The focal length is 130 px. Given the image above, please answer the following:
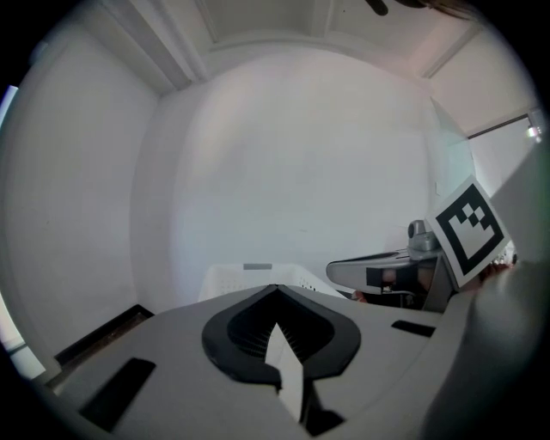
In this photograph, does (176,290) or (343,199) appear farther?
(176,290)

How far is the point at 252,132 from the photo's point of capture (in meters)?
0.61

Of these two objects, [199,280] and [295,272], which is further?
[199,280]

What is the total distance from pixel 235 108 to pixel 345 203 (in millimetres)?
827

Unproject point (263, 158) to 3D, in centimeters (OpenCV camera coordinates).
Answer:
(-5.8, -31.2, 61.6)

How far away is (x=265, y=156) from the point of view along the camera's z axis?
615 mm

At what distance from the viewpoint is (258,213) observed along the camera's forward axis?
2.068ft

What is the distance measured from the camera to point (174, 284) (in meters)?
0.69

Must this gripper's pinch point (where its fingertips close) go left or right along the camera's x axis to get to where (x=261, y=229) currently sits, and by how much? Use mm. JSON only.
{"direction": "left", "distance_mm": 73}

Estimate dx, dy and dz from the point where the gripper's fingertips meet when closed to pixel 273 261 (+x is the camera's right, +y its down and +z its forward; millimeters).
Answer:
(-14, 155, 524)

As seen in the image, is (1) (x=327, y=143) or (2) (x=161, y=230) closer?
(1) (x=327, y=143)

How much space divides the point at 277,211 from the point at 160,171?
822 mm

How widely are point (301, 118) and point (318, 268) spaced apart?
0.81 metres

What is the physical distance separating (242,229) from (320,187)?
43.3cm

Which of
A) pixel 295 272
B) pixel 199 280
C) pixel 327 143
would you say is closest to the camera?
pixel 295 272

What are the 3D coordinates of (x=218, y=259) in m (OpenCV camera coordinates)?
(-0.305, 0.210, 0.656)

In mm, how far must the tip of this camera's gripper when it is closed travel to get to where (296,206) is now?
528

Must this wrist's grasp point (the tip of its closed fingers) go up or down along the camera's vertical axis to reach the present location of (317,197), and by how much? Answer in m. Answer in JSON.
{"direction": "up", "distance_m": 0.166}

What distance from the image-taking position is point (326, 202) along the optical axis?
605 mm

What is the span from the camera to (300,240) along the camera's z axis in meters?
0.62

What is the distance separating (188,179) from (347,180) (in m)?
0.87

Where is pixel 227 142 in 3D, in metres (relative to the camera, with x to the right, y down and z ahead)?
(-0.261, -0.429, 0.626)

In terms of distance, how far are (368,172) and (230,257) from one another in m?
0.86

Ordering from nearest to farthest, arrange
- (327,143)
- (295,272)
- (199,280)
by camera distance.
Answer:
1. (295,272)
2. (327,143)
3. (199,280)

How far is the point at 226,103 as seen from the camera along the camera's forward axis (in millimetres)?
615

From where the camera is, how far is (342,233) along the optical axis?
1.987 feet

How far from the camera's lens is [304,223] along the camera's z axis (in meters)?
0.62
